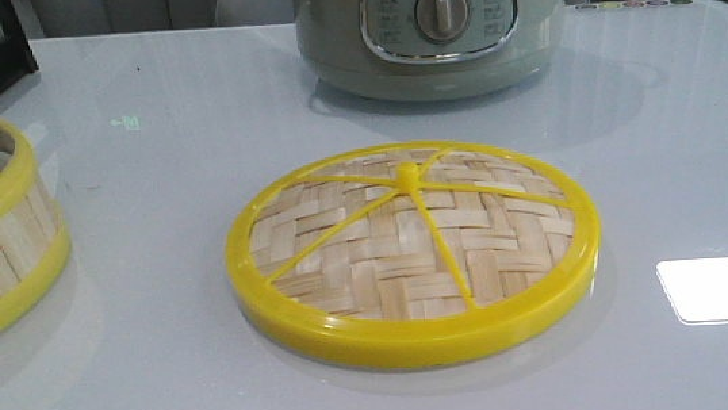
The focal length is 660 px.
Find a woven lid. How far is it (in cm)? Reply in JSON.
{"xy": [413, 249], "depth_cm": 35.6}
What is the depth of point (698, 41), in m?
0.689
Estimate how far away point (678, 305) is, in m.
0.358
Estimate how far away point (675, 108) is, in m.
0.558
